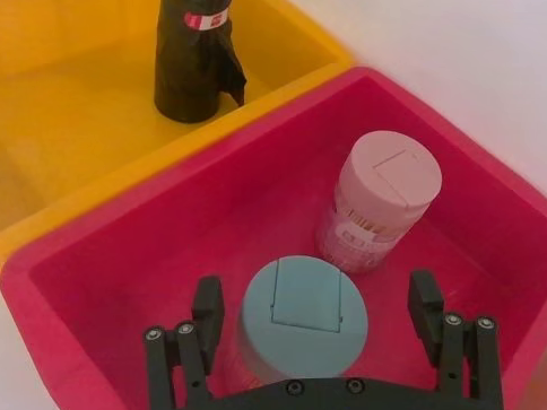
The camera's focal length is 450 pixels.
For the red bin at pixel (150, 259) and the blue-lidded jar at pixel (306, 314), which is farther from the camera?
The red bin
Estimate the camera's range to the pink-lidded jar at pixel (381, 202). No need to be exact. Don't use digits.
Twenty-one centimetres
From the camera's point of view, is the point at (122, 342) more than 40 centimetres away?
No
Does the camera see the point at (431, 53) at a greater distance than the point at (450, 380)?
Yes
Distance of the point at (200, 341) from the lens? No need to be exact. Don't use digits.
Fifteen centimetres
How far into the scene is the point at (283, 245), counting from the camera? No need to be exact. Don't use digits.
Twenty-seven centimetres
